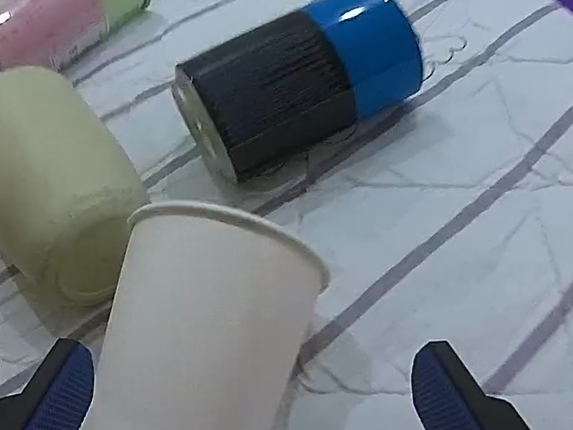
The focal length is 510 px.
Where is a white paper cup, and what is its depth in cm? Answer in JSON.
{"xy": [216, 290], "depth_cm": 14.6}
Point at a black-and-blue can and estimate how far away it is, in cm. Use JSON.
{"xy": [312, 72], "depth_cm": 21.6}
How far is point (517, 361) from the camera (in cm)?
16.5
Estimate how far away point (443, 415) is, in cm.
9.5
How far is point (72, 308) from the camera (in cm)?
22.3
